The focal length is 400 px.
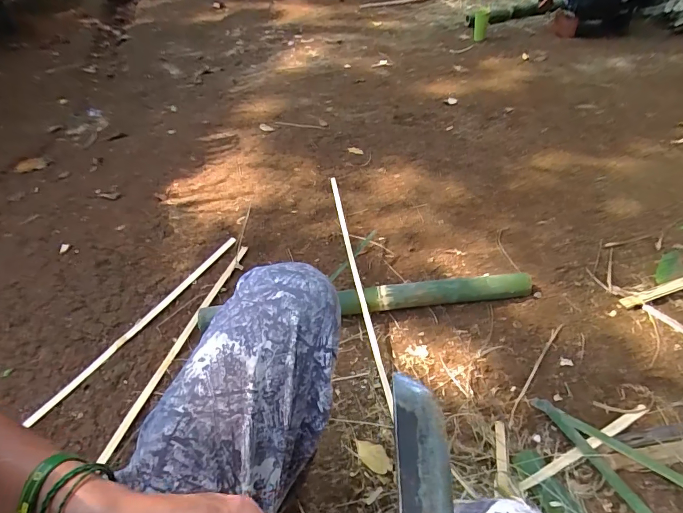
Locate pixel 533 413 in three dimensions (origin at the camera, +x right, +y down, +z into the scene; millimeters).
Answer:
(357, 292, 747)

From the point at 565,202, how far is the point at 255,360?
1112 mm

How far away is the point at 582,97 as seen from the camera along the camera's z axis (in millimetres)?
1705

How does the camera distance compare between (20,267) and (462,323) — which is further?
(20,267)

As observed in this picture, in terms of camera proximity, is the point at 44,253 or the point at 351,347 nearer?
the point at 351,347

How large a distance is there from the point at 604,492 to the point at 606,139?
126.5cm

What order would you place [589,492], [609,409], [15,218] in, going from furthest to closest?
1. [15,218]
2. [609,409]
3. [589,492]

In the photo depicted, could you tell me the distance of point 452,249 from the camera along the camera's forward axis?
3.514ft

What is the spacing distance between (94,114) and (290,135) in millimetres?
1164

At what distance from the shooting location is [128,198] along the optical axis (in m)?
1.426

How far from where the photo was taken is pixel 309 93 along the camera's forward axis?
1.930 metres

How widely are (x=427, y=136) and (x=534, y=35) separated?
1.430 meters

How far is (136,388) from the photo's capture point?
0.828 metres

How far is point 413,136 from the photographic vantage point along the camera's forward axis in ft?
5.173

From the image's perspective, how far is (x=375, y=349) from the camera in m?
0.859

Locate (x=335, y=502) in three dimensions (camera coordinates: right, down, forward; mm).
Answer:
(-10, 403, 650)

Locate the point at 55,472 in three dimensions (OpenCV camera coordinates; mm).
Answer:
(-196, 147, 266)

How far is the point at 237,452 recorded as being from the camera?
374 millimetres

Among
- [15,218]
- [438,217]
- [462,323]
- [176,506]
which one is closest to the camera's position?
[176,506]

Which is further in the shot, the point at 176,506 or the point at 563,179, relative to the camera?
the point at 563,179

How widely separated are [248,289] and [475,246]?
2.651 ft

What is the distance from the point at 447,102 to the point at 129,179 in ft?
4.501

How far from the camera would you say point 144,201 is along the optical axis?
1.395m
